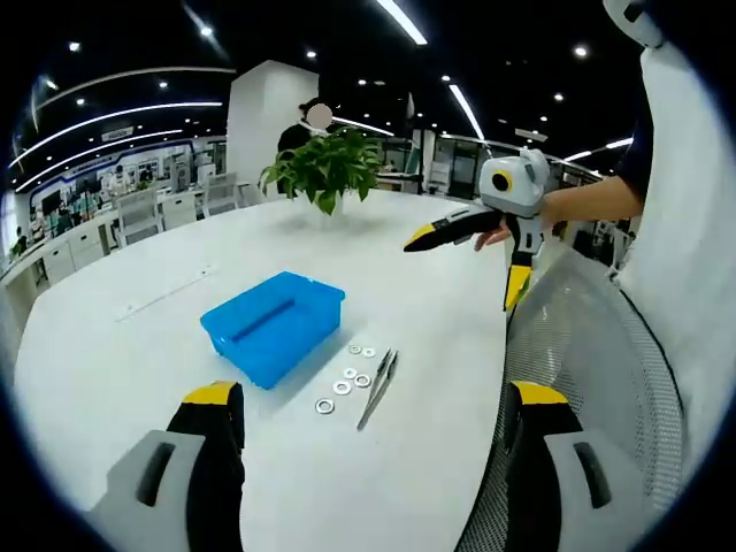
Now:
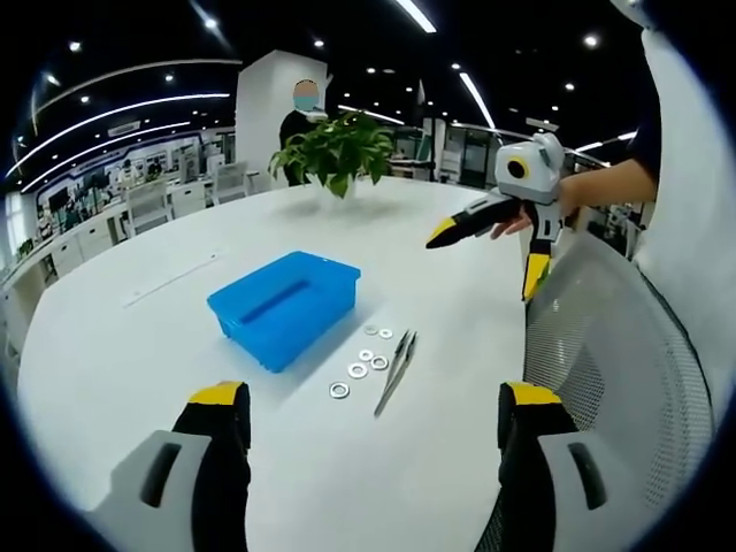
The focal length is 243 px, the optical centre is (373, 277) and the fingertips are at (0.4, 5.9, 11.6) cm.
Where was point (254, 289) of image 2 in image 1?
[244, 308]
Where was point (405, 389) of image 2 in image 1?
[388, 405]
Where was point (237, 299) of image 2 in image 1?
[228, 318]
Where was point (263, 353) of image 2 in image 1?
[254, 370]
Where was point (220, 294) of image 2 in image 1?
[212, 314]
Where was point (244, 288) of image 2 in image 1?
[234, 307]
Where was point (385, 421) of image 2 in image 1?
[369, 434]
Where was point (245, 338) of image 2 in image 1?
[236, 356]
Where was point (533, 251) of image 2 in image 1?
[514, 263]
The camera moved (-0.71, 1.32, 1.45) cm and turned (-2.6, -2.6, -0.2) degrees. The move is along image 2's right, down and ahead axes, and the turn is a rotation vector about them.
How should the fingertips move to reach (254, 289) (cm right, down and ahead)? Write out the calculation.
Same point in image 1: (244, 308)
Lens distortion: too large to triangulate
Depth by eye ≈ 30.1 cm
Right of the camera ≈ -16.0 cm
Down from the camera ≈ 1.7 cm
Offset = (right, down, depth) - fingertips = (-16.0, 1.7, 30.1) - (0.4, 5.9, 11.6) = (-16.4, -4.2, 18.5) cm
Would the fingertips close on that exact spot? no
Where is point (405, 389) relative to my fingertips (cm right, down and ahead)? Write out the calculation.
Same point in image 1: (388, 405)
Lens distortion: small
Without the rotation = (388, 405) rotated by (2.6, 2.6, 0.2) degrees = (398, 392)
Disparity in x = 398 - 405 = -7 px, too small to triangulate
Depth by eye ≈ 21.7 cm
Right of the camera ≈ 3.2 cm
Down from the camera ≈ 11.0 cm
Offset = (right, down, depth) - fingertips = (3.2, 11.0, 21.7) - (0.4, 5.9, 11.6) = (2.8, 5.1, 10.1) cm
Would the fingertips close on that exact spot? no
